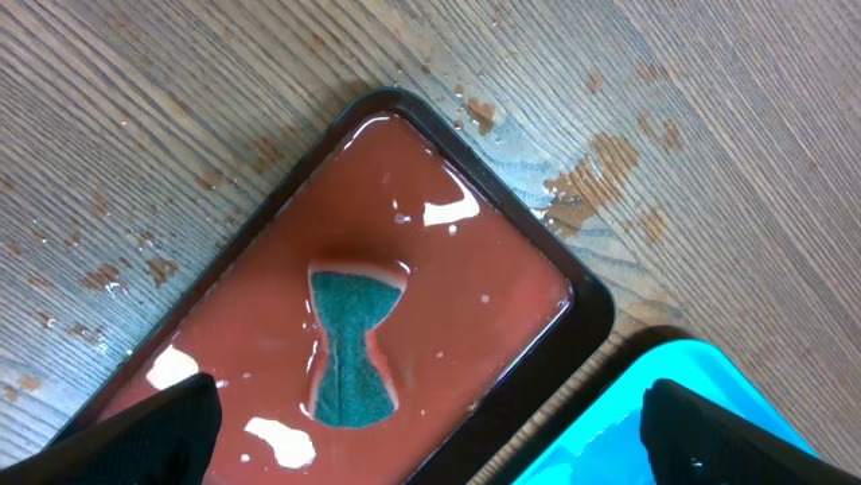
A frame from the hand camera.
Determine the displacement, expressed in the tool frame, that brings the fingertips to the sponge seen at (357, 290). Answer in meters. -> 0.038 m to the left / 0.049 m down / 0.122 m forward
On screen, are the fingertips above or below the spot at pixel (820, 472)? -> above
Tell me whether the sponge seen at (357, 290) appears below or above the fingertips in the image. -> above
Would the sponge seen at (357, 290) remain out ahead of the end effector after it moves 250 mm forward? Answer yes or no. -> no
